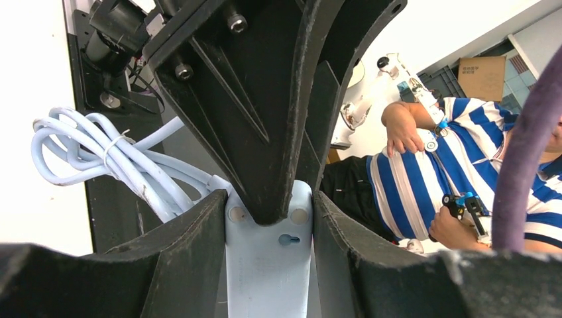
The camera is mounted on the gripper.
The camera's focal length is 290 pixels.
viewer distance to the spot at (365, 20):
13.8 cm
estimated depth of the spot at (356, 199):
108.0 cm
the spot at (315, 33) or the spot at (77, 211) in front:
the spot at (315, 33)
estimated depth of the spot at (61, 202):
36.2 cm
sensor-to-spot at (43, 50) distance:
42.8 cm
the spot at (480, 142) camera distance:
92.8 cm
